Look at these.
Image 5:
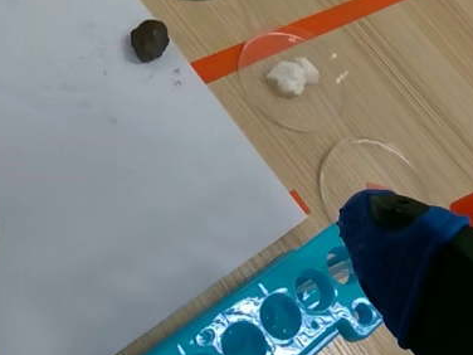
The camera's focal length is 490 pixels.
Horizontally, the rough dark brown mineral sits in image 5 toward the left.
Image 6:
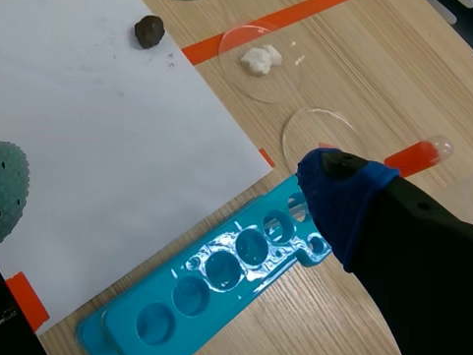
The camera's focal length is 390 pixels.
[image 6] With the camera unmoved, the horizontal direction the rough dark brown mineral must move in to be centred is right.
